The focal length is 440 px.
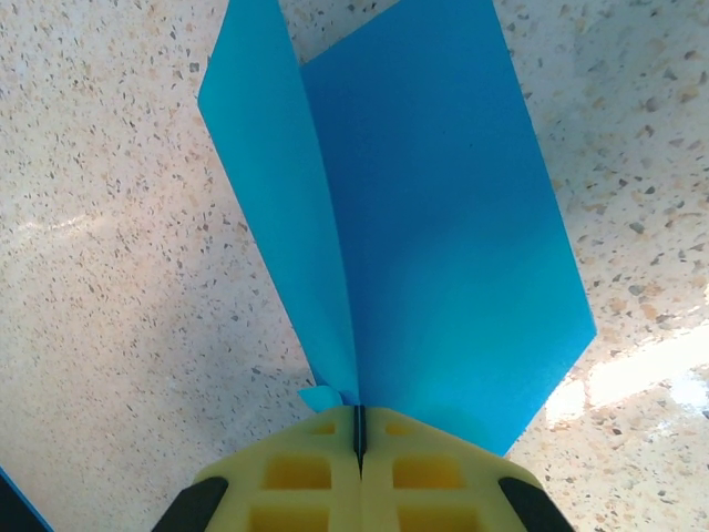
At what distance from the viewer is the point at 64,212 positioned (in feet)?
0.733

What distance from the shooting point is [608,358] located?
0.116 m

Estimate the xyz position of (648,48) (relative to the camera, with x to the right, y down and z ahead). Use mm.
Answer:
(60, -45, 88)

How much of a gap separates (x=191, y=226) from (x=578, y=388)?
15.2 centimetres

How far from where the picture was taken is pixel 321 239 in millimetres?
145

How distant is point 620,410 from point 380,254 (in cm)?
8.1

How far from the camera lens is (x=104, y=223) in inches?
8.23

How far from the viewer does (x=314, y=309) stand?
15.9 centimetres

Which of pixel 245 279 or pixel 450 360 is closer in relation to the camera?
pixel 450 360

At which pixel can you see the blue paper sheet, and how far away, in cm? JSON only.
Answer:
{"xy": [443, 222], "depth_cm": 12.2}

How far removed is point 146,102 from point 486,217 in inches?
5.26

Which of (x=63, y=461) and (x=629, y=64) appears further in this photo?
(x=63, y=461)

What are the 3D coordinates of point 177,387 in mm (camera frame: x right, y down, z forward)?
(-97, 64, 235)

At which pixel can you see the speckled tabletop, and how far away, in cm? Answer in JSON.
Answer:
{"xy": [112, 278], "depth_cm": 22.5}

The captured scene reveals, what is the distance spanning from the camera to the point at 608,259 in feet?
0.349

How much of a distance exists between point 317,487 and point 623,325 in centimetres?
8.8

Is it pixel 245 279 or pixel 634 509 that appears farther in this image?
pixel 245 279

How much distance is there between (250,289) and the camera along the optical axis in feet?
0.574

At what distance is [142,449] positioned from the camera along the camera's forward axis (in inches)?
11.47
